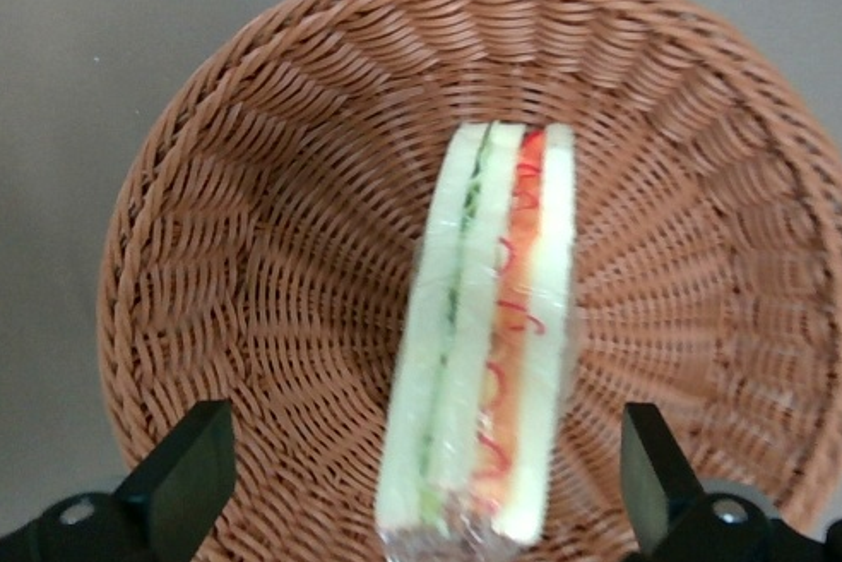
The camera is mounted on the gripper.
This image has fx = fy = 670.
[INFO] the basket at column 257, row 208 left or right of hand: left
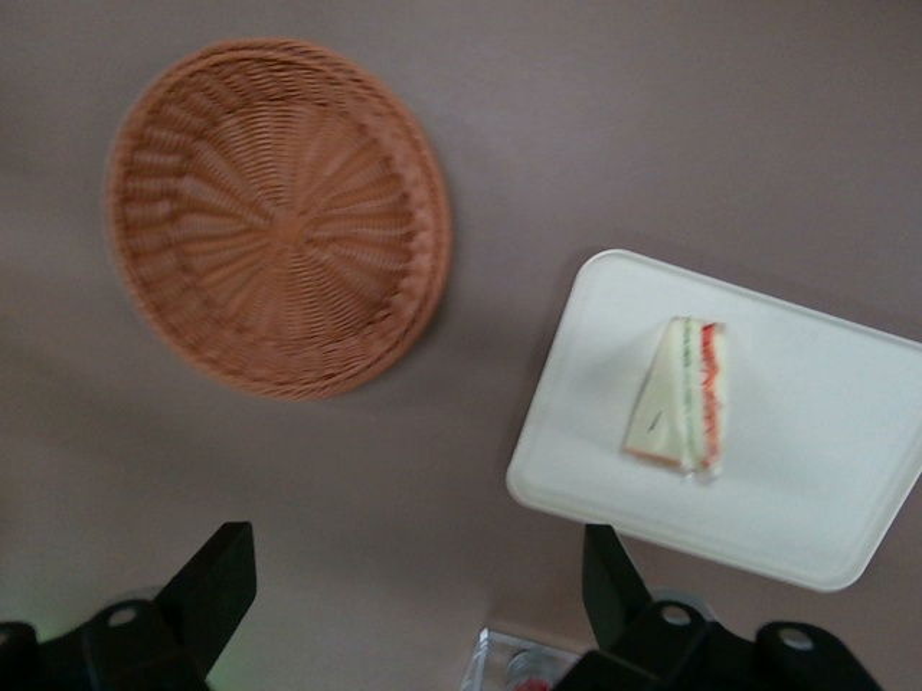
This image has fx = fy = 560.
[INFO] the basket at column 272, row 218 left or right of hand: left
